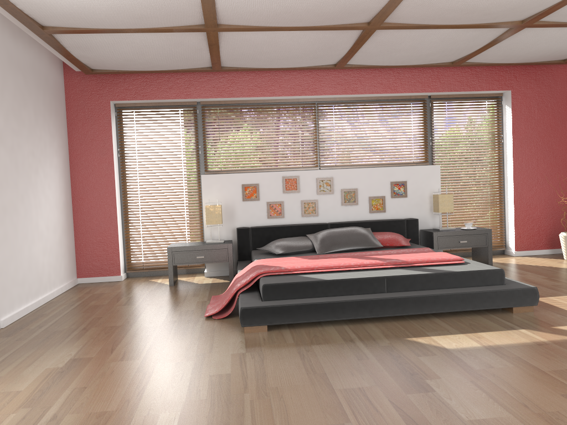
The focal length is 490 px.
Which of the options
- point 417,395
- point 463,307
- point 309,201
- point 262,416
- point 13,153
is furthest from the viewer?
point 309,201

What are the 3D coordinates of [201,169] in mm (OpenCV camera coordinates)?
(-1003, -527, 6031)

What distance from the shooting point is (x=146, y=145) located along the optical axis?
19.6 feet

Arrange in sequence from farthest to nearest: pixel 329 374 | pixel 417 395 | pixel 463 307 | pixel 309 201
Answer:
1. pixel 309 201
2. pixel 463 307
3. pixel 329 374
4. pixel 417 395

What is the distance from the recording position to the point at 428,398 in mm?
2250

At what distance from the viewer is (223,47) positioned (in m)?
4.68

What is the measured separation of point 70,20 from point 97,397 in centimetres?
284

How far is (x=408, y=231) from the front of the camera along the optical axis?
582 centimetres

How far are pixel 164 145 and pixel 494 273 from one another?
3.98 metres

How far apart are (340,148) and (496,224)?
90.9 inches

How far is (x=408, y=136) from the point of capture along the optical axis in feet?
20.5

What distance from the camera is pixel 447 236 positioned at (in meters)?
5.60

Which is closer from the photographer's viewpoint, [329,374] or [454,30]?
[329,374]

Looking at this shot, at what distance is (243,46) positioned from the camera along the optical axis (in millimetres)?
4634

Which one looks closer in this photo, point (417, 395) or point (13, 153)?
point (417, 395)

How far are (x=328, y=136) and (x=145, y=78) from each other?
7.52 feet

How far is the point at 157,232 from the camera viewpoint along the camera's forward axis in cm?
599

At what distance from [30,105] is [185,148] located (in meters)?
1.81

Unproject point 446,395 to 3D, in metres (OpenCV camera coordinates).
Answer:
(0.75, 0.85, 2.27)

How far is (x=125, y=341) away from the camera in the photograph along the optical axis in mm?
3343

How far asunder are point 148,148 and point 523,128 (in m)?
4.69

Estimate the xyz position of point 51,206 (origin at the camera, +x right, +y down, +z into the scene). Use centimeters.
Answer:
(-238, -7, 505)

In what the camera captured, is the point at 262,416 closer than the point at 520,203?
Yes
